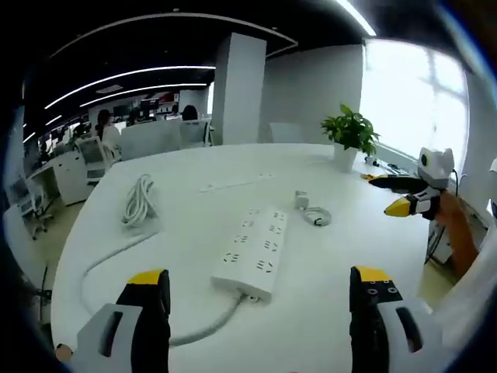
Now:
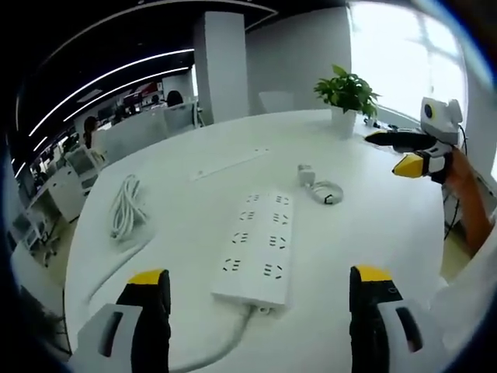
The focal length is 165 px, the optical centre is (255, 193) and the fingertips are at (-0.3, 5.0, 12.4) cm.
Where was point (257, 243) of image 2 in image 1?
[254, 244]
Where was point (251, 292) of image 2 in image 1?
[245, 279]
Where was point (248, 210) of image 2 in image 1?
[249, 219]
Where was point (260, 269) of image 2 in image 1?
[254, 263]
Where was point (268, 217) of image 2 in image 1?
[265, 227]
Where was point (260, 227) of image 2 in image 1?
[258, 233]
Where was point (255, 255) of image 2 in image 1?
[252, 253]
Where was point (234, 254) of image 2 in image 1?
[234, 250]
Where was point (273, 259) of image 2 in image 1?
[266, 258]
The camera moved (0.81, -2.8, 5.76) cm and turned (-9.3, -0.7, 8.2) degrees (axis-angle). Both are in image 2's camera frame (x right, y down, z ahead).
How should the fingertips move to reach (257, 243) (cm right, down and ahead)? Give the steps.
Same point in image 1: (254, 244)
Lens distortion: small
Corrected for the turn = (254, 244) rotated by (9.3, 0.7, -8.2) degrees = (261, 215)
Parallax in y = 215 - 243 = -28 px
Pixels from centre = 215 - 193 = 22 px
Depth = (focal length * move down - pixels from centre * move ahead) / parallax = (165 * (-2.8) - 22 * 5.76) / (-28) = (-462 - 126.72) / (-28) = -588.72 / (-28) = 21.0 cm
Right of the camera ≈ 0.2 cm
Down from the camera ≈ 6.6 cm
Offset = (right, down, depth) - fingertips = (0.2, 6.6, 21.0) - (-0.3, 5.0, 12.4) = (0.5, 1.6, 8.6) cm
Would the fingertips close on that exact spot? no
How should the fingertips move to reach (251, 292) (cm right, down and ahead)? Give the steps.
Same point in image 1: (245, 279)
Lens distortion: too large to triangulate
Depth ≈ 15.9 cm
Right of the camera ≈ -0.5 cm
Down from the camera ≈ 10.9 cm
Offset = (right, down, depth) - fingertips = (-0.5, 10.9, 15.9) - (-0.3, 5.0, 12.4) = (-0.2, 5.9, 3.5) cm
Would the fingertips close on that exact spot? no
